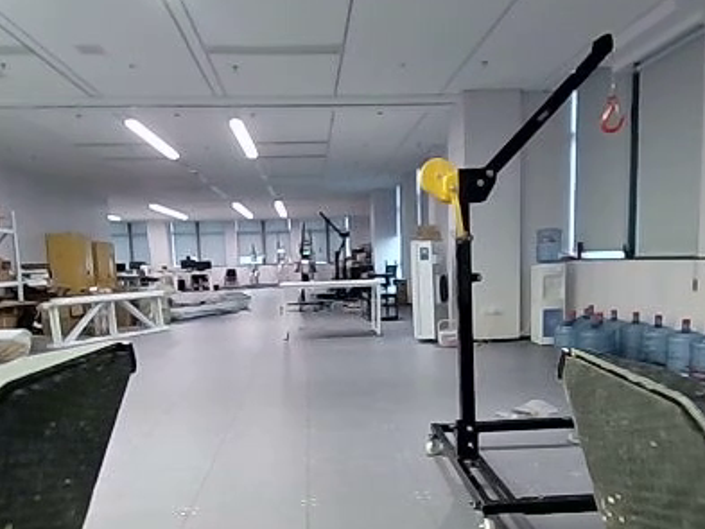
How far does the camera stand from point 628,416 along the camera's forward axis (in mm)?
74

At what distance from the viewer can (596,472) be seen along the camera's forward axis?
0.08m

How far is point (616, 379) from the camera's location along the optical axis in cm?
7.8

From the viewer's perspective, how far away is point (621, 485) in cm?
7.5

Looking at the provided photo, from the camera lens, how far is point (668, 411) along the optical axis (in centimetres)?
6.5

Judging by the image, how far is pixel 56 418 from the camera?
0.07 meters

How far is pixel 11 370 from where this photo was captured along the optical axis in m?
0.07

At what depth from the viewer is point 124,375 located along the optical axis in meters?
0.09

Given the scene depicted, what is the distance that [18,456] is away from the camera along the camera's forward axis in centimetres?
6.5

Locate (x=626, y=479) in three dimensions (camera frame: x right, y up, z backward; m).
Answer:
(0.039, -0.031, -0.074)

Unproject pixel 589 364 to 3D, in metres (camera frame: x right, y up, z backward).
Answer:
(0.038, -0.016, -0.086)
